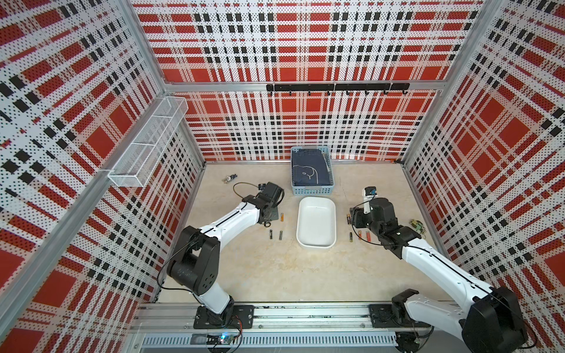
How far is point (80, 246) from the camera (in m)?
0.569
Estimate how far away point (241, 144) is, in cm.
120.5
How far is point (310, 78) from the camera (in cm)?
90.9
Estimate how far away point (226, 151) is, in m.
1.248
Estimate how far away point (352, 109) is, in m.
1.036
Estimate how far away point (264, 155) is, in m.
1.276
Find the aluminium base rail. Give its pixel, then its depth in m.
(276, 328), 0.733 m
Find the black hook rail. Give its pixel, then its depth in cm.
(386, 86), 90.1 cm
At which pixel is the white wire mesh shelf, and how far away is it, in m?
(137, 164), 0.707 m
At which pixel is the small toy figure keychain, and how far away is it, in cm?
(226, 180), 113.0 cm
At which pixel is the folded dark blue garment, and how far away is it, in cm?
(310, 166), 109.7 cm
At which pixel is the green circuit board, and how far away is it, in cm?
(223, 339), 70.3 cm
